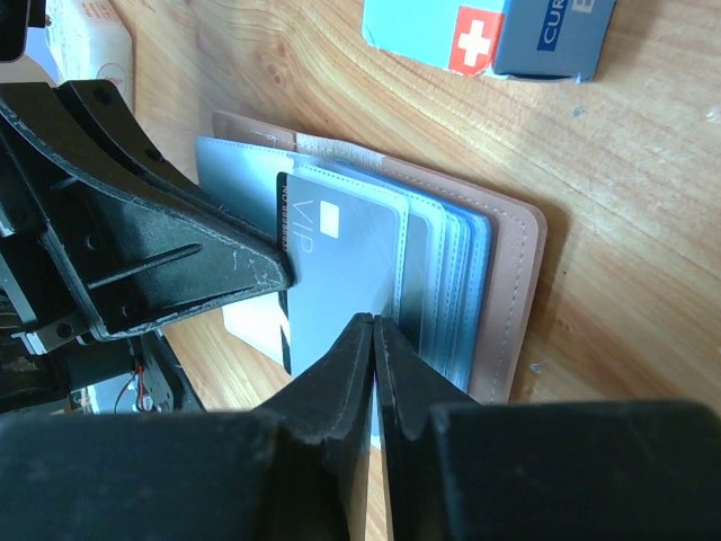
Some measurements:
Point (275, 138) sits 19.4 cm from the camera.
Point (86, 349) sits 41.6 cm from the camera.
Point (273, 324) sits 20.4 cm from the camera.
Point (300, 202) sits 16.6 cm from the camera.
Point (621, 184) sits 9.8 cm from the camera.
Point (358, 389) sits 8.9 cm from the camera.
